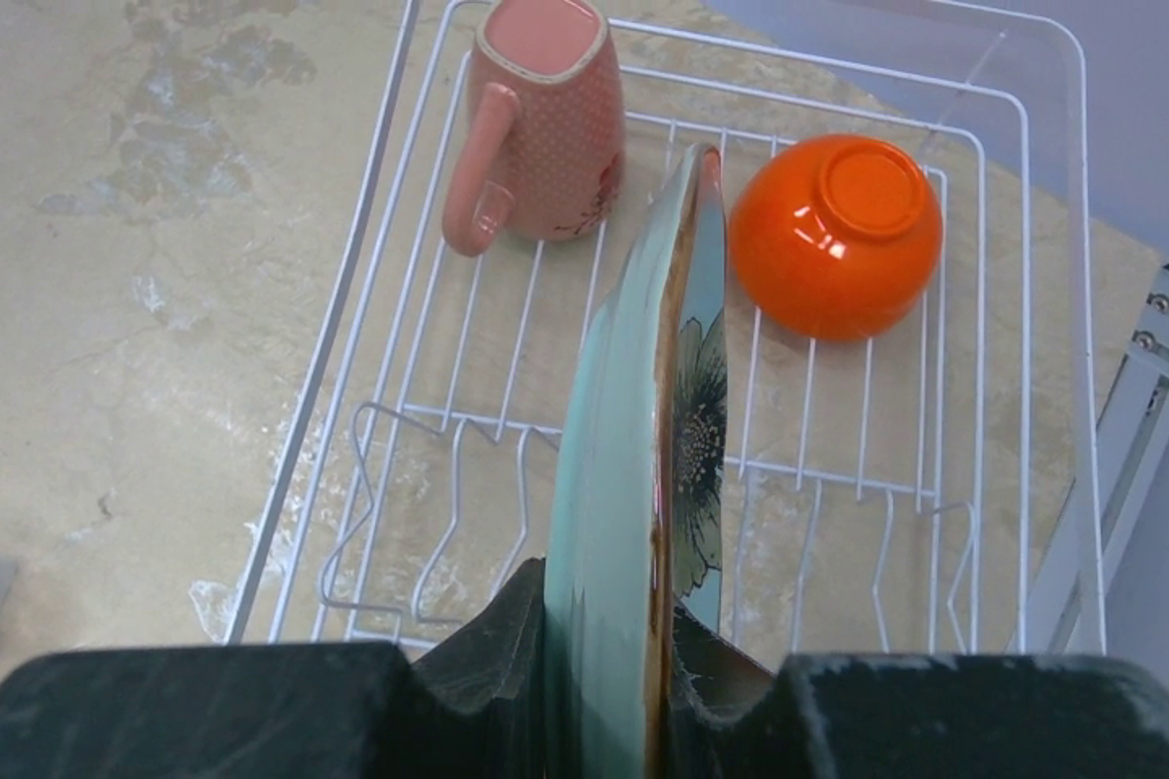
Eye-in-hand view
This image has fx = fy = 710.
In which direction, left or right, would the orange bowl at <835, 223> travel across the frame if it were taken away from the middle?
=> Right
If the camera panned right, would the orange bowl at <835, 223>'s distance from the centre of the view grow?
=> No
